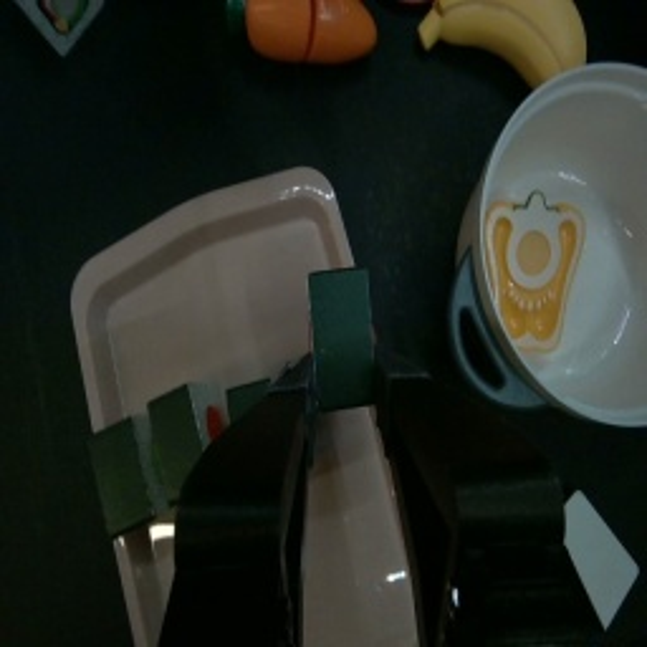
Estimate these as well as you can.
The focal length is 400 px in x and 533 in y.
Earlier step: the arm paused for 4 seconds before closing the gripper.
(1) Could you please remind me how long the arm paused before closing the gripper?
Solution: 4 seconds
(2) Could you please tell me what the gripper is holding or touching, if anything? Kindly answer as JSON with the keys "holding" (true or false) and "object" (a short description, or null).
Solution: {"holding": true, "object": "green block"}
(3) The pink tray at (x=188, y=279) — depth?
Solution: About 21.6 cm.
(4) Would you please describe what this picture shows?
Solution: A dark gripper holds a green block above a pale tray with more green blocks in it, next to a white pot containing a yellow-orange item, with a toy carrot and banana on the dark surface nearby.
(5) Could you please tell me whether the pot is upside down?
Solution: No, it isn't.
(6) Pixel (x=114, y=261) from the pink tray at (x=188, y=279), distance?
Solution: About 4.0 cm.
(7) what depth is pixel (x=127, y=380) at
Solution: About 20.9 cm.
